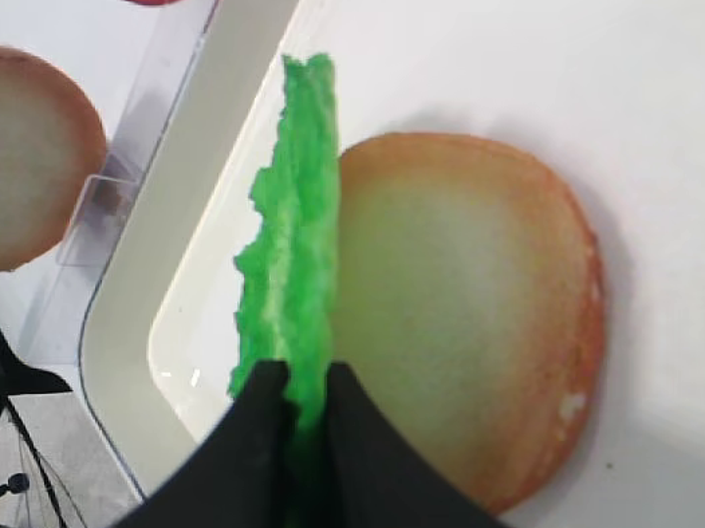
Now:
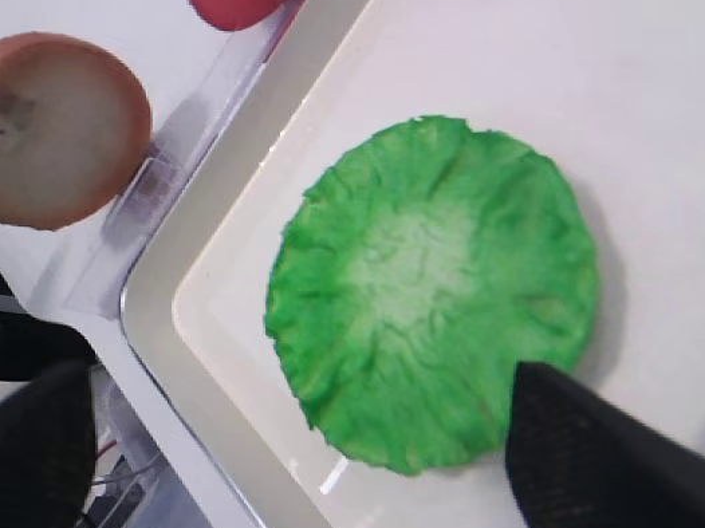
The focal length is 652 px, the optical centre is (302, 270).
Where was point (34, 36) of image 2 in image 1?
out of view
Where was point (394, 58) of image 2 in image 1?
[366, 2]
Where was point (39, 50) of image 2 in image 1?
out of view
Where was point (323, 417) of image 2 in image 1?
hidden
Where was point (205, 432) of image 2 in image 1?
hidden
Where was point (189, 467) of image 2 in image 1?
out of view
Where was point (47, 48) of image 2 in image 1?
out of view
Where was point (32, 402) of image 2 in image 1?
on the gripper
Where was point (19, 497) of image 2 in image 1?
on the gripper
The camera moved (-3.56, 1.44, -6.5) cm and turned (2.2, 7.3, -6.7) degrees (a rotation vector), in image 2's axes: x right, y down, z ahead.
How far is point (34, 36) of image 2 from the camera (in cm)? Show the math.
Match in image 1: out of view, so can't triangulate
Depth ≈ 28.0 cm
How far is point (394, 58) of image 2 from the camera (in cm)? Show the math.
Match in image 1: (366, 2)
Lens distortion: small
Corrected for the turn = (366, 2) rotated by (-2.2, -7.3, 6.7) degrees = (311, 37)
Disparity in x = 311 - 394 = -83 px
Pixels from centre = 311 - 302 = 9 px
Depth = (focal length * move right - pixels from centre * move ahead) / disparity = (652 * (-3.56) - 9 * (-6.5)) / (-83) = (-2321.12 - (-58.5)) / (-83) = -2262.62 / (-83) = 27.3 cm
